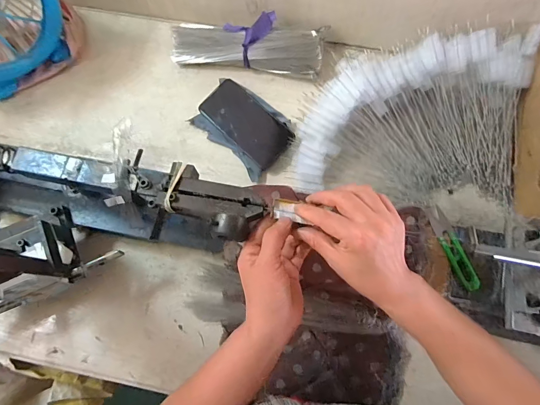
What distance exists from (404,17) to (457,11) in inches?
2.92

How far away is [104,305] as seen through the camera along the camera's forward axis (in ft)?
1.632

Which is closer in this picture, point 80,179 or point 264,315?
point 264,315

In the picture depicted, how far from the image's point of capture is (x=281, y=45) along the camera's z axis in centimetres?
56.0

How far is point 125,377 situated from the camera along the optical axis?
0.466 m

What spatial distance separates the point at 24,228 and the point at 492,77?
27.50 inches

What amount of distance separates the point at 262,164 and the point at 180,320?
26.8 centimetres

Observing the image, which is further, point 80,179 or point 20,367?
point 20,367

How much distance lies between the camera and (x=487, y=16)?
0.491m

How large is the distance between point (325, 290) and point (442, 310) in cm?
17.7

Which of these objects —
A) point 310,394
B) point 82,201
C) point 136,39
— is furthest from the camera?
point 136,39

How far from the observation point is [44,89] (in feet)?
2.001

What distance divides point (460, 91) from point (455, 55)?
0.180ft

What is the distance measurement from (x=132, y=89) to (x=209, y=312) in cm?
41.4

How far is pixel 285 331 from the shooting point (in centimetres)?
33.1

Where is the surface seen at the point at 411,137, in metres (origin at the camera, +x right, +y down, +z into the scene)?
(0.221, -0.102, 0.526)

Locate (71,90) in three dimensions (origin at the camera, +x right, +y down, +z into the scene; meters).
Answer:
(-0.359, -0.202, 0.608)

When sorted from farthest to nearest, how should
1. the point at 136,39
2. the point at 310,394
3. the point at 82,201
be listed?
the point at 136,39
the point at 82,201
the point at 310,394

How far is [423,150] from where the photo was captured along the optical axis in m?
0.528

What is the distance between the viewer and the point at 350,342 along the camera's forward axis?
0.461 meters

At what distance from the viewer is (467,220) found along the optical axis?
1.709ft

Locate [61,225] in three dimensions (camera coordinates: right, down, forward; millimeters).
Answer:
(-288, 32, 463)
